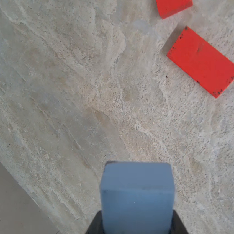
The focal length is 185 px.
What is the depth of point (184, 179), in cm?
21.0
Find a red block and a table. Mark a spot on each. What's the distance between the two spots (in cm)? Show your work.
Red block: pixel (203, 61), depth ≈ 16.3 cm
Table: pixel (51, 81), depth ≈ 25.0 cm
Offset across the image ≈ 17.4 cm
Depth offset = 25.0 − 16.3 = 8.7 cm
Total distance = √(offset across the image² + depth offset²) = √(17.4² + 8.7²) = 19.5 cm
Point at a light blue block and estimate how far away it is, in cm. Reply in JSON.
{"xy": [137, 195], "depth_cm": 6.8}
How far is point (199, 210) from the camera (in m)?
0.212
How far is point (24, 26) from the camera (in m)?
0.246
